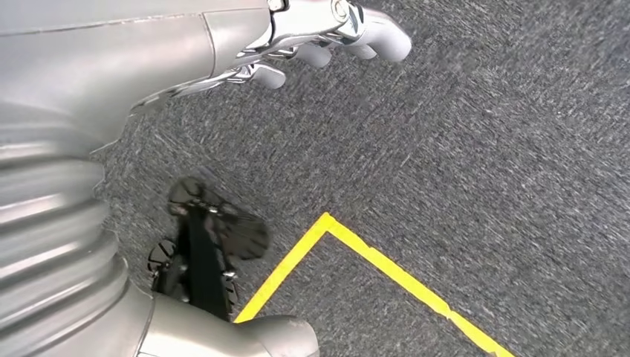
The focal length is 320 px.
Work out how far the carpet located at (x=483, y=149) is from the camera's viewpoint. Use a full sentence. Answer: As far as I can tell, the carpet located at (x=483, y=149) is 51.3 cm from the camera.
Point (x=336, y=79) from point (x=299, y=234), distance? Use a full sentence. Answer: The Euclidean distance from point (x=336, y=79) to point (x=299, y=234) measures 26.8 cm.
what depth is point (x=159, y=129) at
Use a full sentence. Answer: From the viewpoint of this photo, point (x=159, y=129) is 56.8 cm away.
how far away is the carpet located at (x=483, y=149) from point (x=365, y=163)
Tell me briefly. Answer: Straight-line distance, point (x=365, y=163) to the carpet located at (x=483, y=149): 18.8 cm.
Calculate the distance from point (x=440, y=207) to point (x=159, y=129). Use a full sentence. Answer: distance from point (x=440, y=207) to point (x=159, y=129) is roughly 50.2 cm
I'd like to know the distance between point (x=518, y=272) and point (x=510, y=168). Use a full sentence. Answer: Taking depth into account, point (x=518, y=272) and point (x=510, y=168) are 17.4 cm apart.
